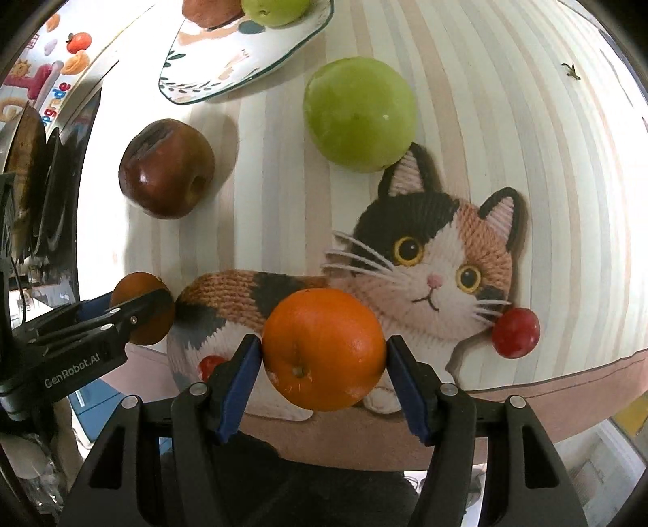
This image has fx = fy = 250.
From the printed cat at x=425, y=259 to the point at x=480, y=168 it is 6.6 cm.
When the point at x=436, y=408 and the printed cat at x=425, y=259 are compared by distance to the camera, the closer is the point at x=436, y=408.
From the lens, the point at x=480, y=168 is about 11.5 cm away.
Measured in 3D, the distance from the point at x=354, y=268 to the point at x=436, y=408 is 8.9 cm.
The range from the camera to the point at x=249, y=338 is 10.6 cm.
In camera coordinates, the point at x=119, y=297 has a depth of 13.6 cm.
